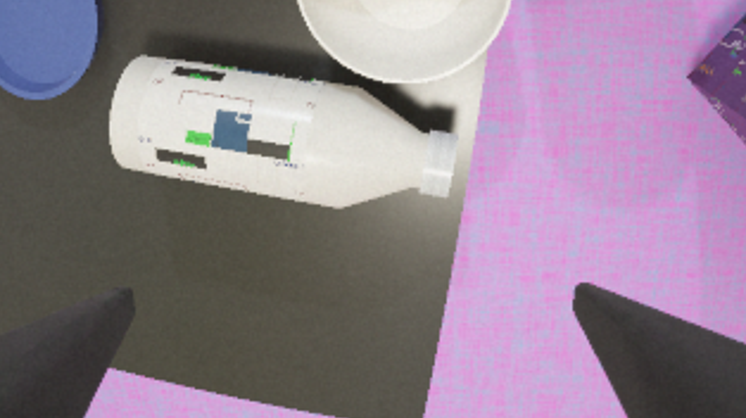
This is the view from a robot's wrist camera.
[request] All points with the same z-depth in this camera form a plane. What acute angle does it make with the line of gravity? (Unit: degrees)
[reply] 66
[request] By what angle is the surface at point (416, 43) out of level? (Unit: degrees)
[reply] 52
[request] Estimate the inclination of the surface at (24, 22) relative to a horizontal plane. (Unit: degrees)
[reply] 0
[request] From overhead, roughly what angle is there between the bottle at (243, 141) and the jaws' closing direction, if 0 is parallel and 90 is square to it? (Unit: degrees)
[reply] 8
